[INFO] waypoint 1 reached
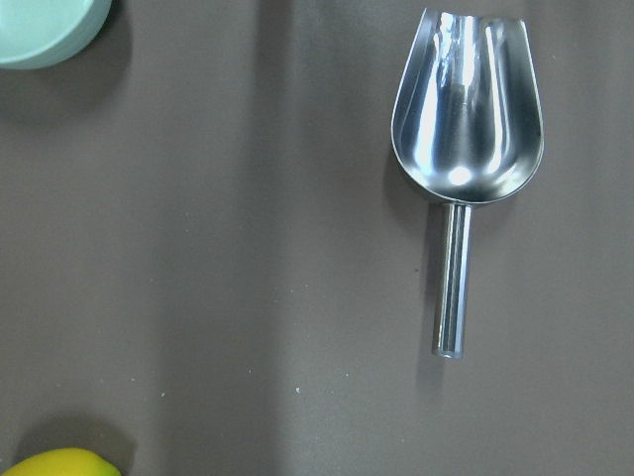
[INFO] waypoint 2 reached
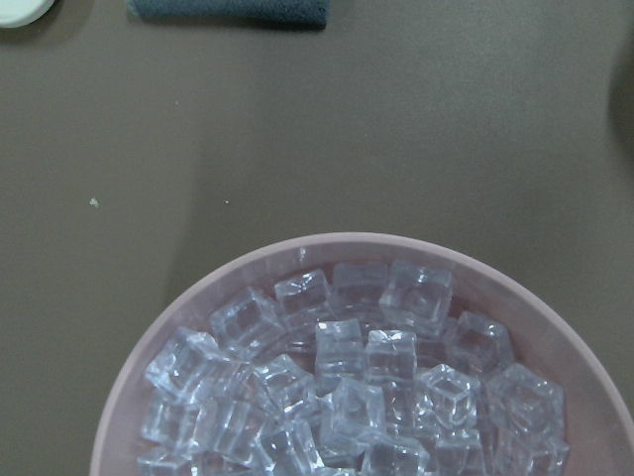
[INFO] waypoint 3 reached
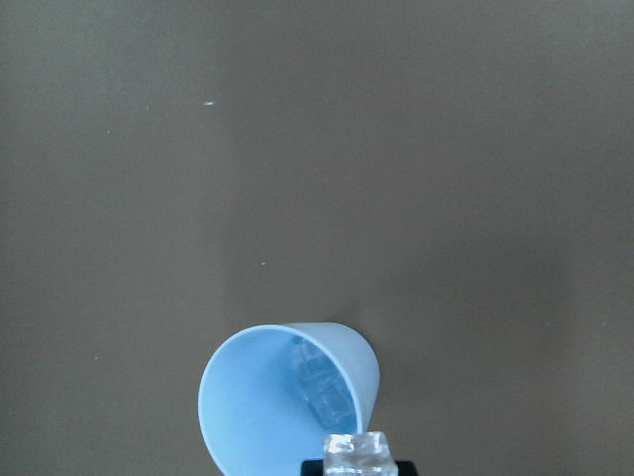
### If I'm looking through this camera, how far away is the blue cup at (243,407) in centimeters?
22.7

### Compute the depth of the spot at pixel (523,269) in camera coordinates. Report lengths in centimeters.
23.9

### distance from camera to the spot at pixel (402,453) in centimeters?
25.5

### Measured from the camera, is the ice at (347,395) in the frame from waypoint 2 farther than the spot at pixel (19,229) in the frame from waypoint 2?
no

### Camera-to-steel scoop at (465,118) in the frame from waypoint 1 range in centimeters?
31.1

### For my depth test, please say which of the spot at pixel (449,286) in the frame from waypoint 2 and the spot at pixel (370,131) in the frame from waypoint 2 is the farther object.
spot at pixel (370,131) in the frame from waypoint 2

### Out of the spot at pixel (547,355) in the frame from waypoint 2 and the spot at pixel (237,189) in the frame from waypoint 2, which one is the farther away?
spot at pixel (237,189) in the frame from waypoint 2

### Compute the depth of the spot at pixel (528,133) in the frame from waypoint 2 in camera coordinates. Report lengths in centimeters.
25.1

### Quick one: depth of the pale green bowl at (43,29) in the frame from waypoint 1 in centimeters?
33.1

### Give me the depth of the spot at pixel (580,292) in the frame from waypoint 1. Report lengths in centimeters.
32.8

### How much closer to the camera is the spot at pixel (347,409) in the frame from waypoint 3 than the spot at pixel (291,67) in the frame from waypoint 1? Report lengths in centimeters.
7.8

